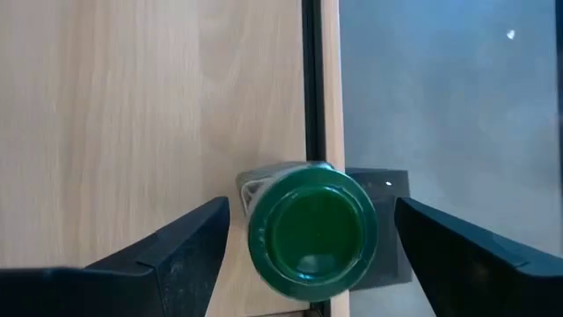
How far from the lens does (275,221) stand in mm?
88

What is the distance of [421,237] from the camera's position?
88 mm

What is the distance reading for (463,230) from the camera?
0.076 metres

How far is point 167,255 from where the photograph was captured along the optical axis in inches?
2.48

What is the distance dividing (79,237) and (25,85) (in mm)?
97

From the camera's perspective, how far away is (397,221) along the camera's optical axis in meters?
0.104

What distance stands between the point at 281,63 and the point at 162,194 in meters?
0.117

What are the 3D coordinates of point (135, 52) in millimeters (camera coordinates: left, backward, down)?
(96, -180, -68)

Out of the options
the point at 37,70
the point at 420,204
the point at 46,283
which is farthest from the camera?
the point at 37,70

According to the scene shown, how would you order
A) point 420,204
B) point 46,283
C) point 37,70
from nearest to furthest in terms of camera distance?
point 46,283 < point 420,204 < point 37,70

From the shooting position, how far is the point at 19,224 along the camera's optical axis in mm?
168

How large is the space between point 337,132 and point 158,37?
147 mm

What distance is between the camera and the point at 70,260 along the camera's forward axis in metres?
0.173

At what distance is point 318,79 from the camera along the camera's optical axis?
0.734 feet

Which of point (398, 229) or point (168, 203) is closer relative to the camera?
point (398, 229)

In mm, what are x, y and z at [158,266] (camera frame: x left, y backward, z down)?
(27, -59, 22)

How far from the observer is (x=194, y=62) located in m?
0.186

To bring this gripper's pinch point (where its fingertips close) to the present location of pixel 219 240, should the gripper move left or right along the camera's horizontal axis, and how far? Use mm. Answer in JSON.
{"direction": "left", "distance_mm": 33}

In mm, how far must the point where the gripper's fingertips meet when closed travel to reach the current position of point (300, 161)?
90

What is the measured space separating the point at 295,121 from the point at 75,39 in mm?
147

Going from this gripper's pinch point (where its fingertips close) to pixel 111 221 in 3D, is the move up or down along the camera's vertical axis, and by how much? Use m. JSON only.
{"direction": "down", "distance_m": 0.020}

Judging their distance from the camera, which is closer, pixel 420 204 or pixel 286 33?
pixel 420 204

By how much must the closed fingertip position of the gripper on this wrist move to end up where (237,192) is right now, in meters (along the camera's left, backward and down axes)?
(0.043, -0.081, 0.004)

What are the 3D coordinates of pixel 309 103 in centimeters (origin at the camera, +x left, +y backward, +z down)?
(-1.7, -21.2, -4.2)

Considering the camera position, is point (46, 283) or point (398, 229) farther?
point (398, 229)

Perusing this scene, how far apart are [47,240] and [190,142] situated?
0.103 m

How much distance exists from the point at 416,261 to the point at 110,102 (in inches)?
7.40
